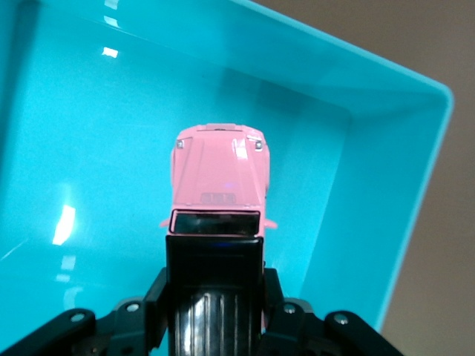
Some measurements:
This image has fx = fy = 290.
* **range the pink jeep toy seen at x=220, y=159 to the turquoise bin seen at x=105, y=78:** 15.4 centimetres.
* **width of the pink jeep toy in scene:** 5.2 centimetres.
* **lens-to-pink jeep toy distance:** 15.0 centimetres.
